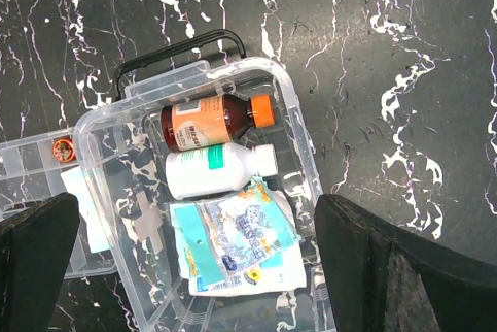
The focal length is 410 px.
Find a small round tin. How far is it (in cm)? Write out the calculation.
Position in the image: (64, 151)
Edge pixels: (60, 138), (66, 163)
Size in the image = sqrt((66 - 60)^2 + (163 - 138)^2) = 26 px
Real size ≈ 2.7 cm
Distance from the camera = focal length * real size / size in the image = 410 * 2.7 / 26 = 42.6 cm
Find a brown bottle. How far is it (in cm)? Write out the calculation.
Position in the image: (212, 120)
Edge pixels: (162, 131), (272, 107)
Size in the image = sqrt((272 - 162)^2 + (131 - 107)^2) = 113 px
Real size ≈ 10.1 cm
Distance from the camera = focal length * real size / size in the image = 410 * 10.1 / 113 = 36.6 cm
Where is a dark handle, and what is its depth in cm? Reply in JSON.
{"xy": [180, 46], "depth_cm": 31.2}
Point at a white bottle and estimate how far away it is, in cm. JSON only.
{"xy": [217, 168], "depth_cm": 36.2}
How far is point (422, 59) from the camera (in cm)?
35.9
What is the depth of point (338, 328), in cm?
12.5
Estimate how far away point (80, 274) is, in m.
0.442
